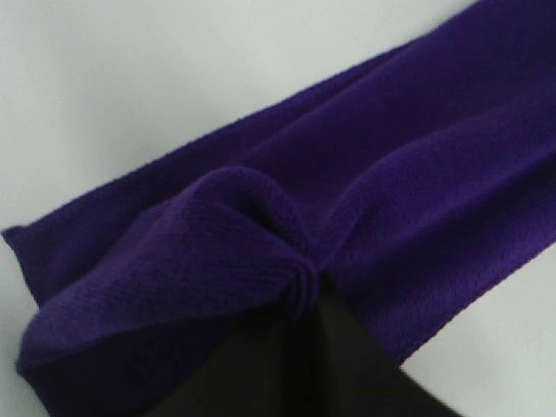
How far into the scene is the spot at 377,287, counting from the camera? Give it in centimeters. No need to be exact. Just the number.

18

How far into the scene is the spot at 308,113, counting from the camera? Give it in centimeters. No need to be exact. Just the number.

21

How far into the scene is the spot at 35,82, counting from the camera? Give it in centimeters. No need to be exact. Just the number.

21

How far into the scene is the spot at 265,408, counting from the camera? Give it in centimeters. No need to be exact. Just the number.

7

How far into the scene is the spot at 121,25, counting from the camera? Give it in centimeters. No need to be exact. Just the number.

22

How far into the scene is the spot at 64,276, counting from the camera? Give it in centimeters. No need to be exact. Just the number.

18

